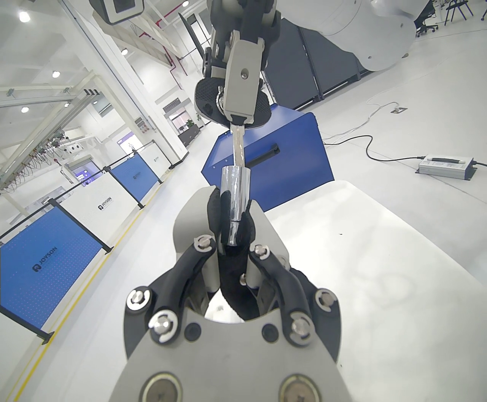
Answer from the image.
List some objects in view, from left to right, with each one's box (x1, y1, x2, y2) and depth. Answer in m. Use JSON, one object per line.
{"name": "white partition panel", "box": [62, 174, 137, 243], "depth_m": 3.402}
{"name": "blue partition panel", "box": [111, 154, 158, 201], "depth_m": 4.648}
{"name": "white partition panel", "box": [139, 144, 170, 178], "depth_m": 5.815}
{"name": "blue box", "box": [202, 105, 334, 211], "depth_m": 0.603}
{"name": "dark gray panel", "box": [265, 19, 318, 108], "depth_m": 3.538}
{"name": "dark gray panel", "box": [302, 29, 359, 93], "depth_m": 3.350}

